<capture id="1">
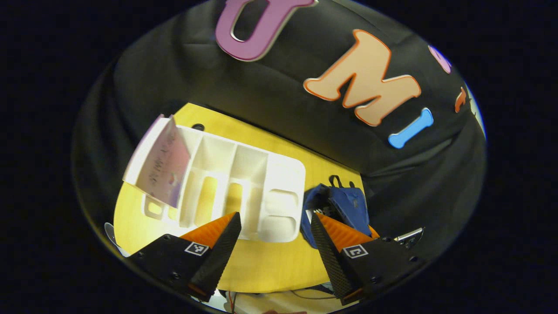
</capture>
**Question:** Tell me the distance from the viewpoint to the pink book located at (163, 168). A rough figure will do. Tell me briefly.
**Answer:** 21cm.

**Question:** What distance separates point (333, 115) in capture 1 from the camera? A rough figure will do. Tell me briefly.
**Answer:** Approximately 40cm.

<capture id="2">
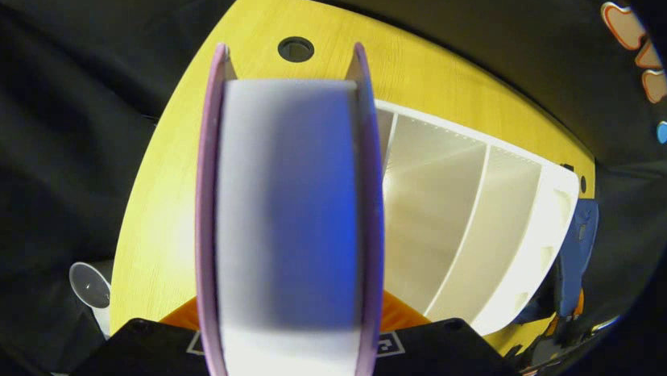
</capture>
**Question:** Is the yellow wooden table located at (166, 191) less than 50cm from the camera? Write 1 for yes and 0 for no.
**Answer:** 1

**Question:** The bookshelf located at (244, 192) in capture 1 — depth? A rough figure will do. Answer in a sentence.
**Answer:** It's roughly 44cm from the lens.

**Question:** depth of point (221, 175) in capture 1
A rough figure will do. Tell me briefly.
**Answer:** 39cm.

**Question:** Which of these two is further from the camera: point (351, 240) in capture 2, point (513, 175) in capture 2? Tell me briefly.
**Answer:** Point (513, 175) in capture 2.

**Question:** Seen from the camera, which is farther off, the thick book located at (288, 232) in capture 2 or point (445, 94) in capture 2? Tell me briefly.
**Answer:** Point (445, 94) in capture 2.

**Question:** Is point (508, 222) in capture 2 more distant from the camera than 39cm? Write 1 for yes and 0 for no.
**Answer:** 0

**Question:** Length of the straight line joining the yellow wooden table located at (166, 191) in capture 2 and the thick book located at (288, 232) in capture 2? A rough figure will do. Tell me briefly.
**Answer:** Somewhere around 28cm.

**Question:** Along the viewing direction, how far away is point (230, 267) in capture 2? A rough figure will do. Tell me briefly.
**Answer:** About 9cm from the camera.

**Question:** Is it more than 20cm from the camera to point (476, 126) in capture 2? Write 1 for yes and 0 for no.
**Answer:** 1

